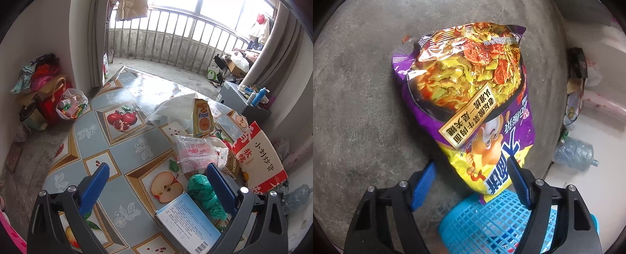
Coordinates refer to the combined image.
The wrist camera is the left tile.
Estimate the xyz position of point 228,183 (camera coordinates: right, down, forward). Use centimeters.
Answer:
(5.6, 4.0, 7.5)

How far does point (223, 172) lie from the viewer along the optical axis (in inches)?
9.49

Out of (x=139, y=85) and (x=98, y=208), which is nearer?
(x=98, y=208)

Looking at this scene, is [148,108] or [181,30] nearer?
[148,108]

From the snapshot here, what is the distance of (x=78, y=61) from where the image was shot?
766 millimetres

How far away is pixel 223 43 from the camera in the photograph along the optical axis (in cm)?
135.4

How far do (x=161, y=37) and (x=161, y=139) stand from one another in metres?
1.952

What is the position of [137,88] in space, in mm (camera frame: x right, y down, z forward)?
(-72, -164, 431)

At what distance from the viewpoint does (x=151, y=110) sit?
36.8cm

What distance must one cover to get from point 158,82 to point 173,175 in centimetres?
38.6

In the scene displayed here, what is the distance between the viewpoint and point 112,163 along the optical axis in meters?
0.244

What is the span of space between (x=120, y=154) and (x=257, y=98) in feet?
3.445

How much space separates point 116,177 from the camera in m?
0.227

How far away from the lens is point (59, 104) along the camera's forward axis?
29.27 inches

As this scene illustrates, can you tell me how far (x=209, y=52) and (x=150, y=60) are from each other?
104.7 cm

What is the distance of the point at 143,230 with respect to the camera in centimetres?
17.0

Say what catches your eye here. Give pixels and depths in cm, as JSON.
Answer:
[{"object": "table", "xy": [125, 148], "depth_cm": 27.3}]

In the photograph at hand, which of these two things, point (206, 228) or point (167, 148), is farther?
point (167, 148)
